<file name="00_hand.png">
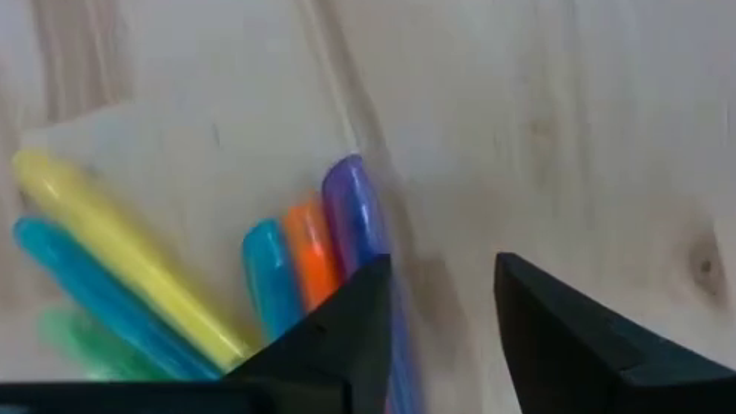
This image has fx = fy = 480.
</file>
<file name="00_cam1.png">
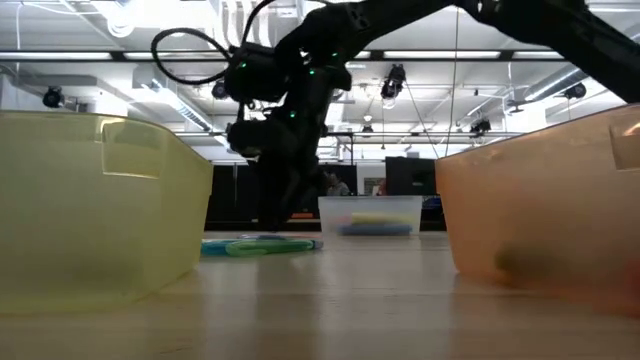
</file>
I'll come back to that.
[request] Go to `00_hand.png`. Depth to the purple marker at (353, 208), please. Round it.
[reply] approximately 12 cm
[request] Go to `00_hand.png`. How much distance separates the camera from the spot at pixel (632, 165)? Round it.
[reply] approximately 11 cm
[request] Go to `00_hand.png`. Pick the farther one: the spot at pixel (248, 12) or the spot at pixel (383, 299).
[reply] the spot at pixel (248, 12)
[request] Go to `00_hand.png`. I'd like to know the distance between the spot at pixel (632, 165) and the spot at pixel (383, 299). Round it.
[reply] approximately 7 cm
